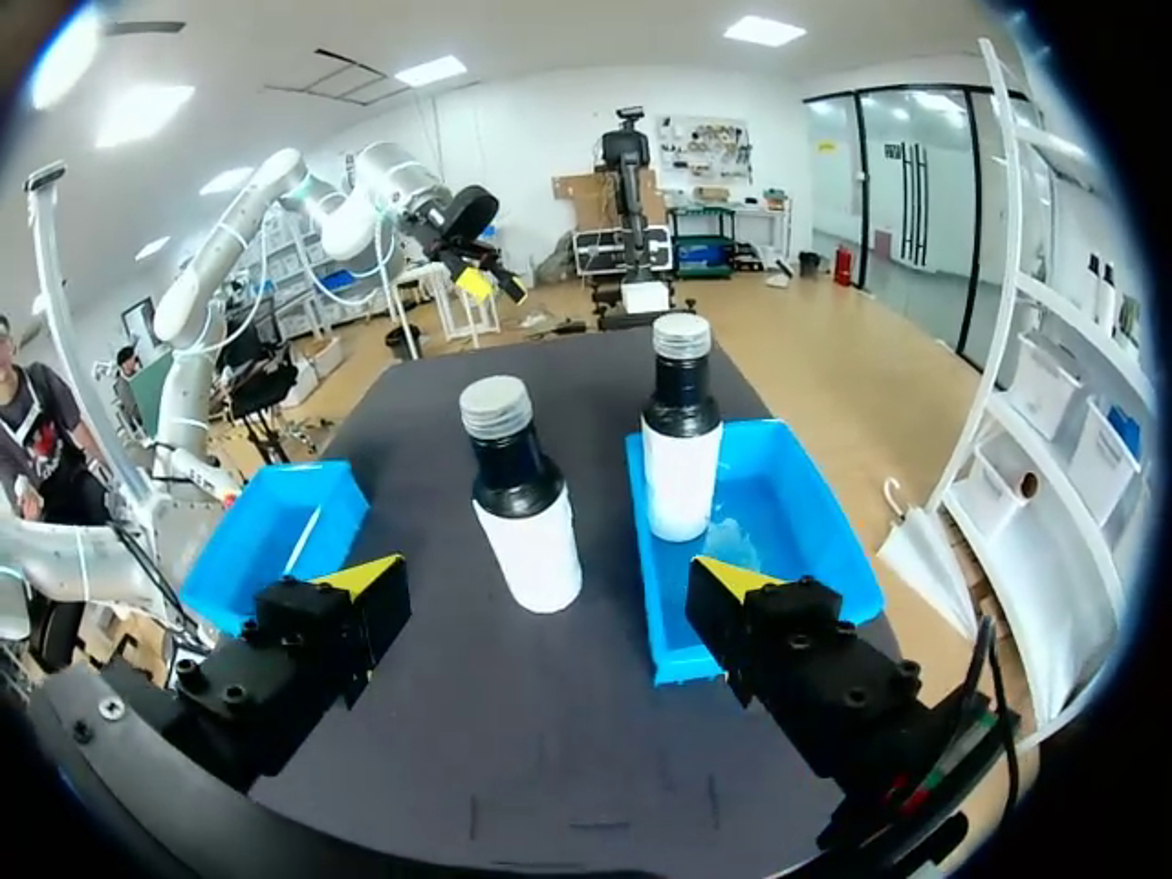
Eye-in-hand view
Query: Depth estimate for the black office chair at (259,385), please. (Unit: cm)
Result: Approx. 157.0 cm
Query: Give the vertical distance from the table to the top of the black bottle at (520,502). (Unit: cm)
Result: Approx. 19.6 cm
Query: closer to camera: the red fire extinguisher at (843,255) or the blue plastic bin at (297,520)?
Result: The blue plastic bin
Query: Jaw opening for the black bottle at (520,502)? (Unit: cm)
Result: Approx. 6.2 cm
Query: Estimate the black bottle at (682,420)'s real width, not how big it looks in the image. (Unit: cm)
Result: Approx. 6.0 cm
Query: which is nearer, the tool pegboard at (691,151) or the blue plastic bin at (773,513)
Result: The blue plastic bin
